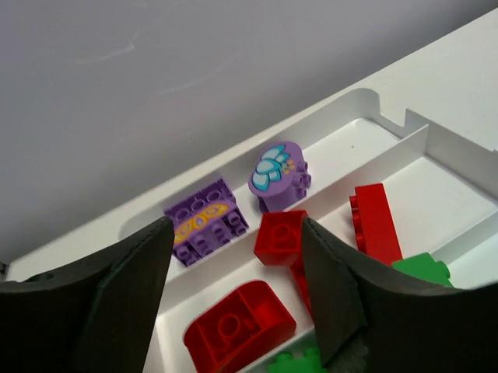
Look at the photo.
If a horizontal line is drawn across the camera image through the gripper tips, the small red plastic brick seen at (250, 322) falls below it.
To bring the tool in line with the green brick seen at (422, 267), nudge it right.
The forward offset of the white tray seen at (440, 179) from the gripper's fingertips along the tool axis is 7 centimetres.
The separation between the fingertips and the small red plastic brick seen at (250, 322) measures 6 centimetres.
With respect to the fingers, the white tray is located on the right.
